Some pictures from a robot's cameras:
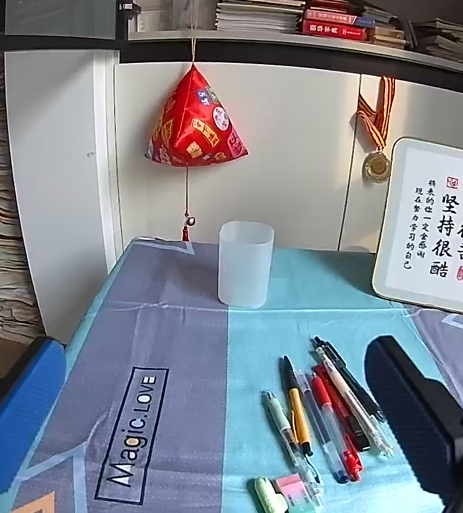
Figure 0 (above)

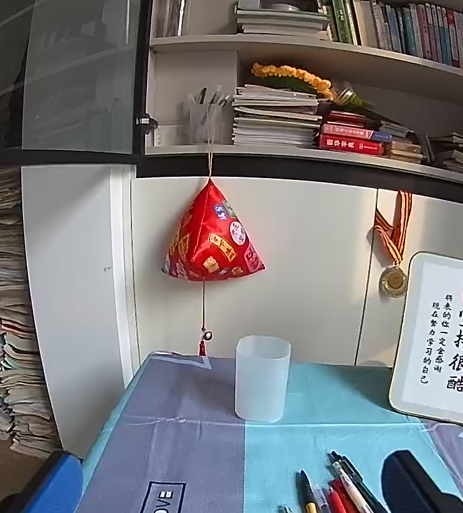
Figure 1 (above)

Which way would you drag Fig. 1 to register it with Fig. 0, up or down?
up
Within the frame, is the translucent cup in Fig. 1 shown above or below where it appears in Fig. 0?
below
